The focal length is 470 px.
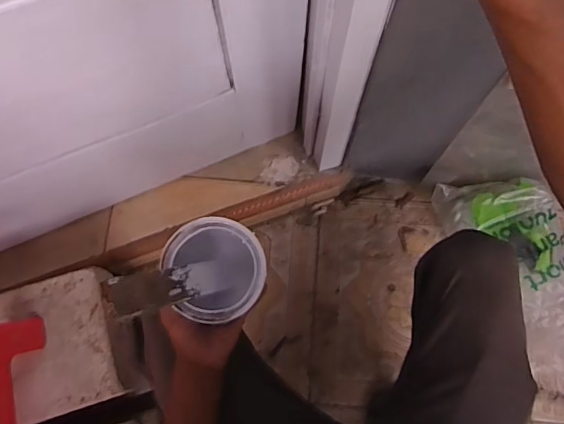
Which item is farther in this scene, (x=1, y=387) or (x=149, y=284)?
(x=1, y=387)

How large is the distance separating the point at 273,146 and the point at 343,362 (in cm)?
42.3

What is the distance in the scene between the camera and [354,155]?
0.828 meters

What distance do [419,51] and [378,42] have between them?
0.053m

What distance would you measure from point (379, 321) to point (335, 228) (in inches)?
7.75

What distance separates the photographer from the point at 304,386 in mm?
843

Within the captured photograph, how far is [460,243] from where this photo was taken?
0.632 metres

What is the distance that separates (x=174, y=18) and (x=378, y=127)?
35.8 cm

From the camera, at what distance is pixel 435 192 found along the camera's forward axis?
90.0 cm

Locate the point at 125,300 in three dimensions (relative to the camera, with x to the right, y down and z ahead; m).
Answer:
(-0.128, 0.073, 0.384)

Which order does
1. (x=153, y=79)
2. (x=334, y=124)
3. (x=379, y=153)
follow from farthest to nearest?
(x=379, y=153) → (x=334, y=124) → (x=153, y=79)

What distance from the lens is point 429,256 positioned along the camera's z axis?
0.675 metres

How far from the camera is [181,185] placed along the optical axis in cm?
90.4

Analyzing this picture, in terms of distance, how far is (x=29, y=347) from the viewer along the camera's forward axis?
0.661 m

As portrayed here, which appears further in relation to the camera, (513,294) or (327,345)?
(327,345)

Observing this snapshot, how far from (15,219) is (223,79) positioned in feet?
1.454

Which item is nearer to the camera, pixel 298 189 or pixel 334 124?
pixel 334 124

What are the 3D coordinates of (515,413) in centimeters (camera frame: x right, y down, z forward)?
(27.6, 23.8, 55.3)

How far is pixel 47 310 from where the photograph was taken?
0.708 m

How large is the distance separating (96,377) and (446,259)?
0.529 m

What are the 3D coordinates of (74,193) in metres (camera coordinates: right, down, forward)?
(-0.350, -0.032, 0.788)

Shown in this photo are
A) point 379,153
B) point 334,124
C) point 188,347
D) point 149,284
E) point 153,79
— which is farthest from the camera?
point 379,153

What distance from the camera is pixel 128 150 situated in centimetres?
73.0
